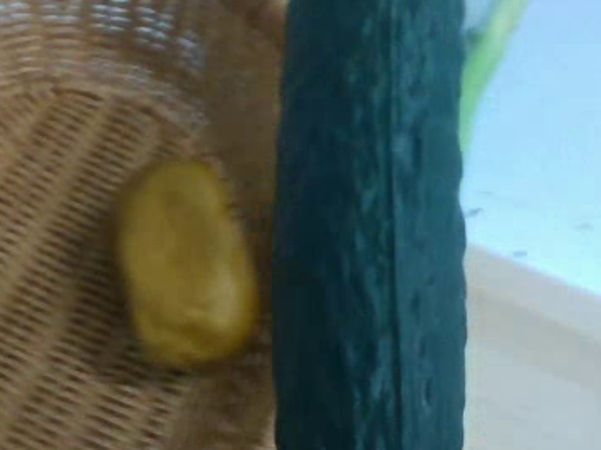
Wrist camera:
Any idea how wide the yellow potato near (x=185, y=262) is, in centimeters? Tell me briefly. About 5.2 cm, judging by the image.
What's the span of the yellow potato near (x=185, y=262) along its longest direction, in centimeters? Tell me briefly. It's 8.6 cm long.
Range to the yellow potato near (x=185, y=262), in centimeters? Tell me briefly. The depth is 40.4 cm.
